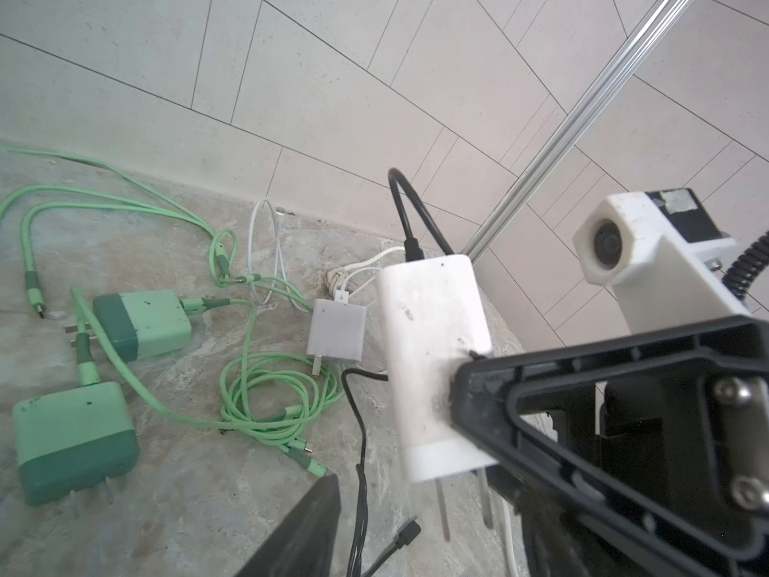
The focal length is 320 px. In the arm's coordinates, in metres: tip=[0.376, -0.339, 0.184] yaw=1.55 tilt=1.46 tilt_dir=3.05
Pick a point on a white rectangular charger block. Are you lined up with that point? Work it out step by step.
White rectangular charger block: at (434, 325)
Spot straight below the gripper: (427, 493)
Error right in the picture ≈ -0.020 m, ignoring height (the point only appears right of the landing spot because of the viewpoint)
Error up in the picture ≈ 0.025 m
Picture right, in the arm's axes = (cos(yaw), sin(yaw)) = (cos(1.55), sin(1.55)) = (0.021, 1.000)
Picture up, in the arm's axes = (-sin(yaw), cos(yaw)) = (-1.000, 0.021)
Move = error right × picture right + error up × picture up = -0.020 × (0.021, 1.000) + 0.025 × (-1.000, 0.021) = (-0.025, -0.019) m
Target = tip + move = (0.376, -0.339) + (-0.025, -0.019) = (0.351, -0.358) m
Distance to move = √((-0.025)² + (-0.019)²) = 0.031 m
Lined up (within 0.02 m)? 0.031 ≥ 0.02, so no
